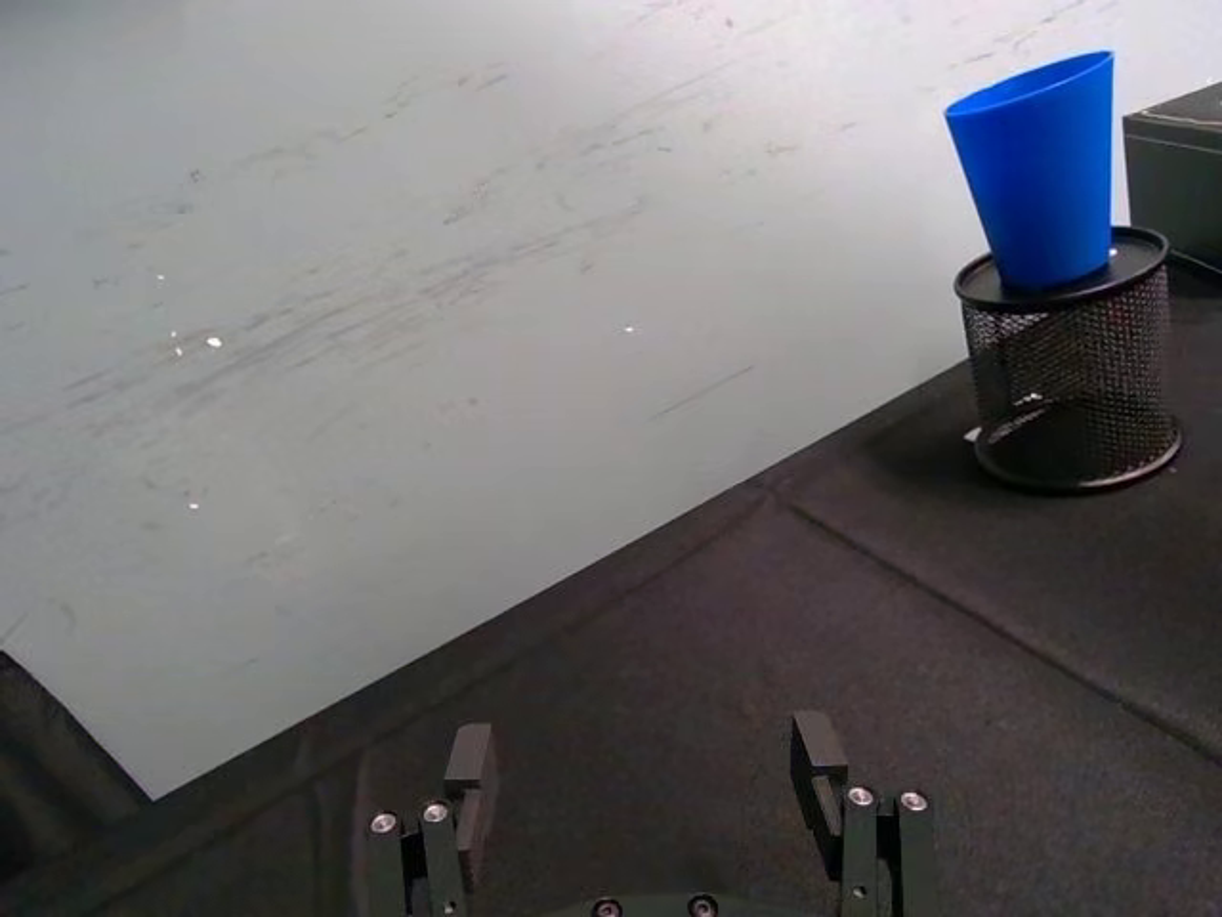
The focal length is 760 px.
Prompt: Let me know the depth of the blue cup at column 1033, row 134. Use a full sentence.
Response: The estimated depth of the blue cup at column 1033, row 134 from the camera is 293mm.

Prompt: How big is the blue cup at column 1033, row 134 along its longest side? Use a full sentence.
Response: The object referred to as the blue cup at column 1033, row 134 is roughly 94mm long.

